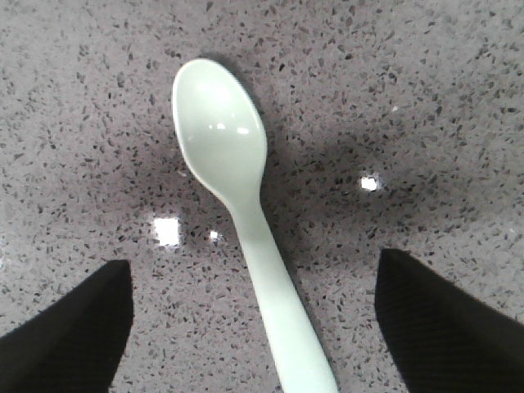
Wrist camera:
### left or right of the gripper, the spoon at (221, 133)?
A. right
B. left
B

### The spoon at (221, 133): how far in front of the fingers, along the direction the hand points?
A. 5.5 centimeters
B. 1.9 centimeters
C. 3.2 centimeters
A

